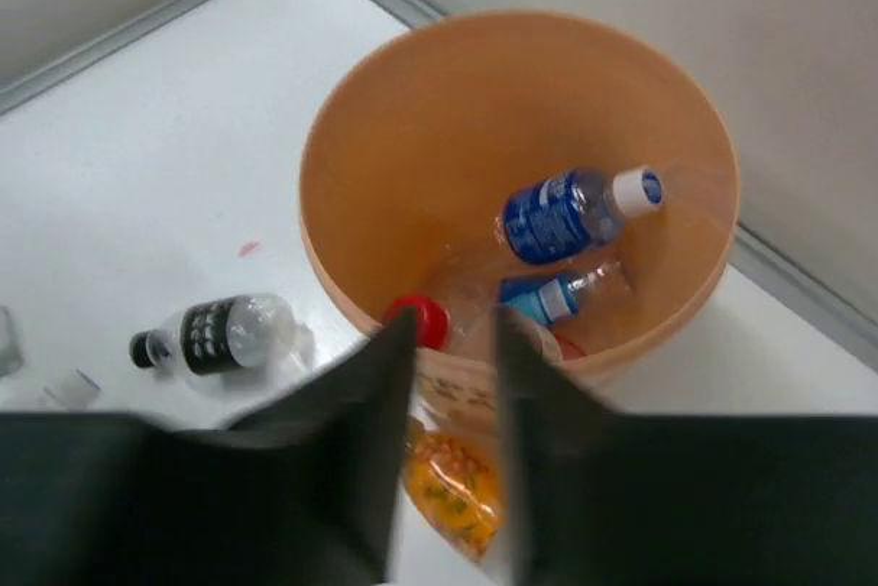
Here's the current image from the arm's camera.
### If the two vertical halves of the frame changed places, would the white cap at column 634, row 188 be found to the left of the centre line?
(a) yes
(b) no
(a)

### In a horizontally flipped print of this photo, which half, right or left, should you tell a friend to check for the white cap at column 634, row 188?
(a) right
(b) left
(b)

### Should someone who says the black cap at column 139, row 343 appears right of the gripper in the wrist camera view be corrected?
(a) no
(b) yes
(b)

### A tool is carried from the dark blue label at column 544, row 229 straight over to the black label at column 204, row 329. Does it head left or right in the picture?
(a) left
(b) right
(a)

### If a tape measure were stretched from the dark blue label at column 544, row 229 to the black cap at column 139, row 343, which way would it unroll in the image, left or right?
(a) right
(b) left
(b)

